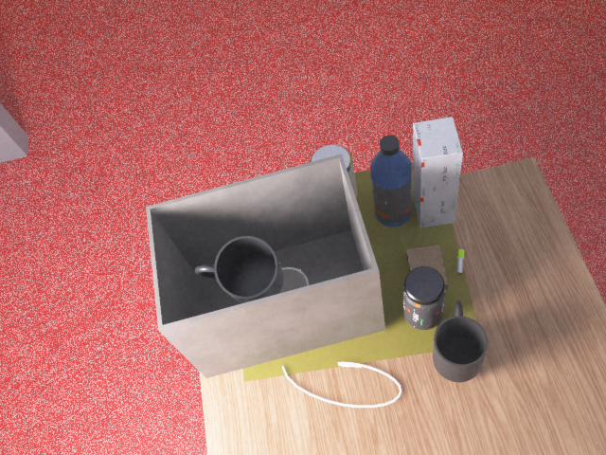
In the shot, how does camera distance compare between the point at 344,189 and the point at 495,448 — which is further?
the point at 344,189

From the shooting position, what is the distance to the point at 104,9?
8.794 feet

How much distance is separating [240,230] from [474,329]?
401mm

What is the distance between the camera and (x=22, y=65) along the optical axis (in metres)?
2.580

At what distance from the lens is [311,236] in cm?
108.3

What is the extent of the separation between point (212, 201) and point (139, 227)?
122.1 centimetres

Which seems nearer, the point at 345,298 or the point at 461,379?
the point at 345,298

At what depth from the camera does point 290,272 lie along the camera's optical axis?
982 mm

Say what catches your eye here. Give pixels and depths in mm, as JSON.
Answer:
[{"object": "box", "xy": [436, 171], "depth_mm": 934}, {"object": "jar", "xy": [423, 298], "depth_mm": 893}, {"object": "mug", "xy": [459, 347], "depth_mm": 961}]

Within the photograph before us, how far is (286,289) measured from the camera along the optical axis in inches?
40.59

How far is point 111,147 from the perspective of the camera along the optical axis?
89.81 inches

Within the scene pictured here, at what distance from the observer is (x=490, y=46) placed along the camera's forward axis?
224.4cm

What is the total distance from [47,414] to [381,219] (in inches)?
49.69

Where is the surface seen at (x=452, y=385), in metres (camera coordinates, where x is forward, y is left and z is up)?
(0.938, -0.227, -0.240)

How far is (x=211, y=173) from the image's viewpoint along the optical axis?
2.149 meters

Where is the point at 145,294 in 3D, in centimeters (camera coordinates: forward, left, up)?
(195.3, 49.5, -21.0)

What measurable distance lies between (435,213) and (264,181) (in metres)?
0.309
